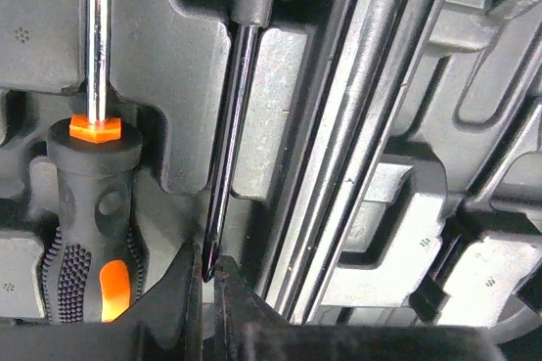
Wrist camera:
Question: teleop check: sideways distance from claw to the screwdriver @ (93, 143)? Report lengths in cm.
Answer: left: 2.9

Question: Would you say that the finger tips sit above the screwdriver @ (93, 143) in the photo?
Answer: no

